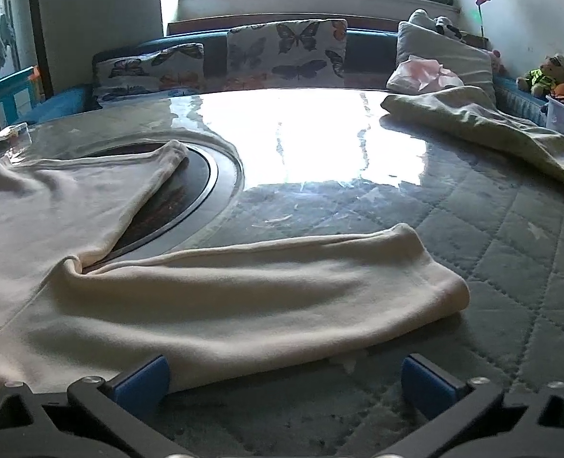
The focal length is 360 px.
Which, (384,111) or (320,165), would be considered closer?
(320,165)

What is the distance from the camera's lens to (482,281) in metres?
0.20

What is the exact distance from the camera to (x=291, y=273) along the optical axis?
0.20m

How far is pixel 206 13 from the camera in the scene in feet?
7.12

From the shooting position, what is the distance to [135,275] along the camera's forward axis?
0.18 meters

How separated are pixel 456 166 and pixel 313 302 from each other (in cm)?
24.7

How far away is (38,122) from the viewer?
1.21 m

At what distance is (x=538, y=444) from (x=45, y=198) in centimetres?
39.6

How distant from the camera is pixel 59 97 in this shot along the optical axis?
1466 millimetres

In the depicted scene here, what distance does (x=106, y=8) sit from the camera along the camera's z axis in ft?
5.23

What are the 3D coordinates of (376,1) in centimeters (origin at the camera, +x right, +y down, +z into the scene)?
(67.4, -169.6, 218.0)

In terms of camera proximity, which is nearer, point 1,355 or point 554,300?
point 1,355

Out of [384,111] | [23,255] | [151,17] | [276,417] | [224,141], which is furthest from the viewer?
[151,17]

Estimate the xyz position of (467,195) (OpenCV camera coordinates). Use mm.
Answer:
(162, -33, 285)

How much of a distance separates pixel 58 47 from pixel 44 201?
2078mm

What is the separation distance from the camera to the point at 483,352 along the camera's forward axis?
154mm

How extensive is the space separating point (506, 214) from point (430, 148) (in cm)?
13.5

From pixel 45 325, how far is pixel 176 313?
7.7 centimetres

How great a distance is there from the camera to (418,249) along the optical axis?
0.20 metres

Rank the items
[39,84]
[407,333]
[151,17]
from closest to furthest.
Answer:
[407,333]
[151,17]
[39,84]

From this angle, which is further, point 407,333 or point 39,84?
point 39,84

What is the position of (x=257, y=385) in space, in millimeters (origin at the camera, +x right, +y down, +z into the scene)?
(-11, 68, 146)

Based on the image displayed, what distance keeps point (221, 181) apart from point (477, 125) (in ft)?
1.02
